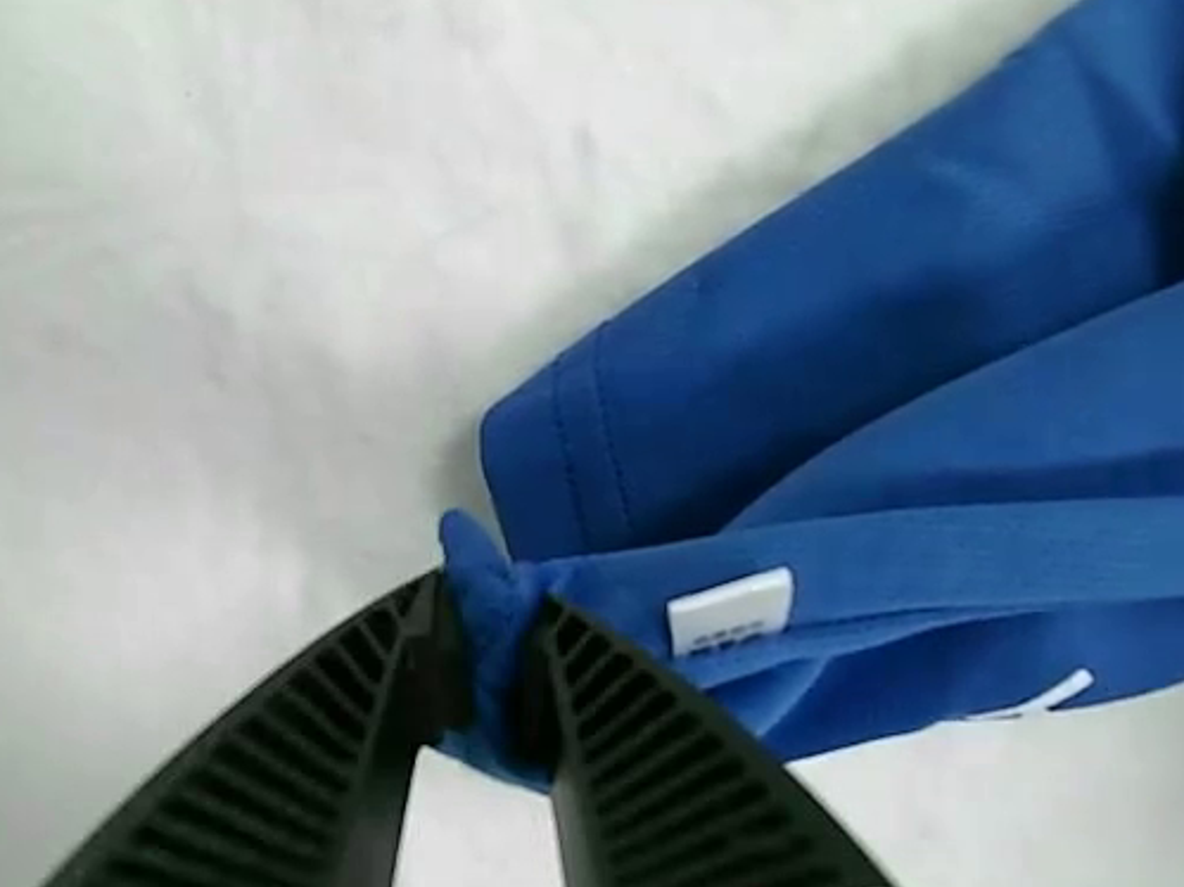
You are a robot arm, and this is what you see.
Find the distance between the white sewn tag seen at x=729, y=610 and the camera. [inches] Maybe 5.6 in.
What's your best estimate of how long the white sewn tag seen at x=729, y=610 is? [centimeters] Approximately 1.7 cm.
